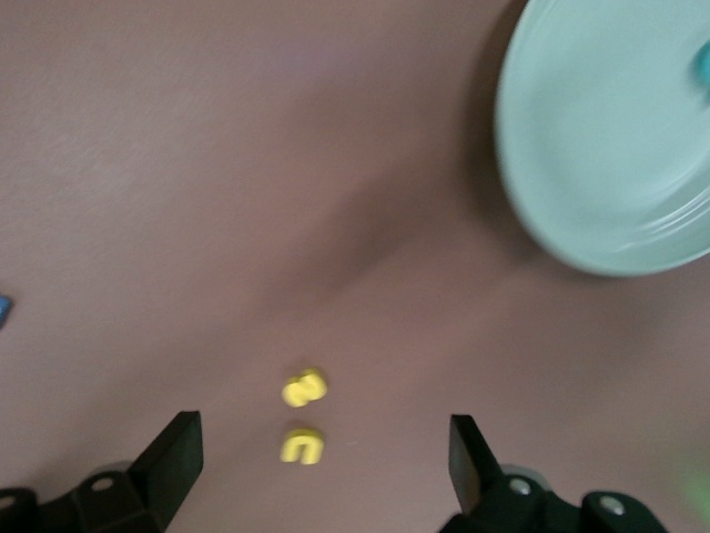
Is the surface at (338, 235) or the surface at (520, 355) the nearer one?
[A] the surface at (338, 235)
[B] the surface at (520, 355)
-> [A]
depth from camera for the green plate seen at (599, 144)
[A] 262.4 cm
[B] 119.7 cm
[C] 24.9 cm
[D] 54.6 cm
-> [C]
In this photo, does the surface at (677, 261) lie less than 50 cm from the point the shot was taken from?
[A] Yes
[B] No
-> [A]
